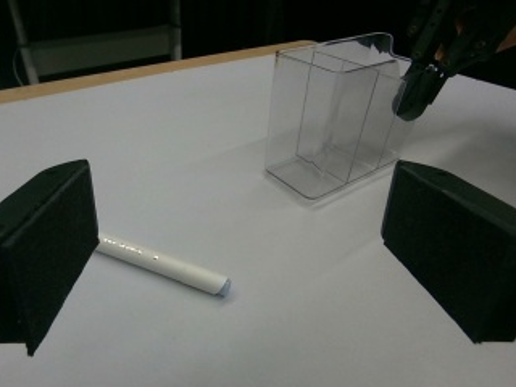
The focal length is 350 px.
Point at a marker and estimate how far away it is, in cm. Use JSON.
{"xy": [162, 263], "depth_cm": 22.0}
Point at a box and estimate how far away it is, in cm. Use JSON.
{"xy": [332, 121], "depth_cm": 23.6}
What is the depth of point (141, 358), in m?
0.181
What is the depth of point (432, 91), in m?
0.275
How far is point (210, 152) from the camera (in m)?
0.347
